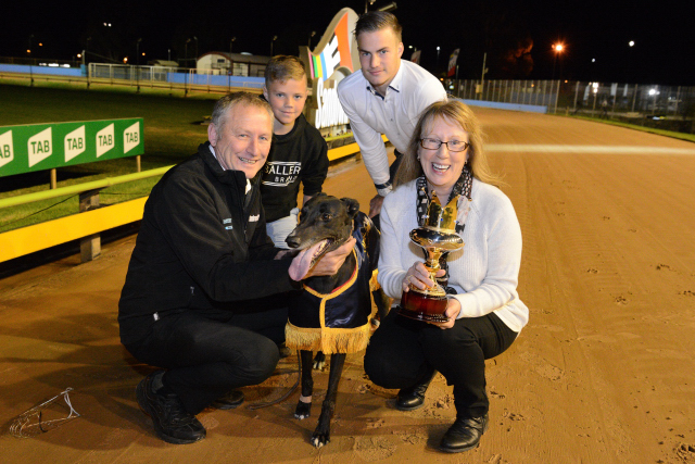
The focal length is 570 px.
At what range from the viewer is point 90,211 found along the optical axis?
5.10 metres

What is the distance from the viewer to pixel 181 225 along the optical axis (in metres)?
2.48

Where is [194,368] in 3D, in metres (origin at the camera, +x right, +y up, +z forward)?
(-0.70, -0.63, 2.62)

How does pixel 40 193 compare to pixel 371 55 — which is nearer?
pixel 371 55

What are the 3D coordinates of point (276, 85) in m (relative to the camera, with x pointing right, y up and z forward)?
(-0.48, 0.99, 3.83)

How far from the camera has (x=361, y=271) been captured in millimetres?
2891

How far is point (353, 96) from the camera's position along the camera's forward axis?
397 centimetres

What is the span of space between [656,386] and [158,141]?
12.8m

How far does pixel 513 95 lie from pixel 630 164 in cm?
3537

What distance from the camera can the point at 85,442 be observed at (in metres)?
2.61

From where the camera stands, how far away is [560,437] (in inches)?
109

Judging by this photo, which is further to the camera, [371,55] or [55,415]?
[371,55]

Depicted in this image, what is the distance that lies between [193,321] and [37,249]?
2569 mm

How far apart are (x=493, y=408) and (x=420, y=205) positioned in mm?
1176

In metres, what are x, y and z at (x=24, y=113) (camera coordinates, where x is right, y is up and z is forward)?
(-10.78, 3.95, 18.97)

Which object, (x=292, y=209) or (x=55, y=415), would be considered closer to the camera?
(x=55, y=415)

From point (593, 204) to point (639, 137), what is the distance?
15145 mm

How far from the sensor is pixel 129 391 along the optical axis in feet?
10.1

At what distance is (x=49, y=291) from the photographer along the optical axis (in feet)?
14.6

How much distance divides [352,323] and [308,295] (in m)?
0.26

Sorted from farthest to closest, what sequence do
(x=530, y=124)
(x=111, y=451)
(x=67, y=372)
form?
(x=530, y=124), (x=67, y=372), (x=111, y=451)

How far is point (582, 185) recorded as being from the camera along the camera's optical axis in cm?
999

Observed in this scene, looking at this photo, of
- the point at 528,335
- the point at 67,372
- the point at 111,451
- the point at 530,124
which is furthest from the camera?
the point at 530,124
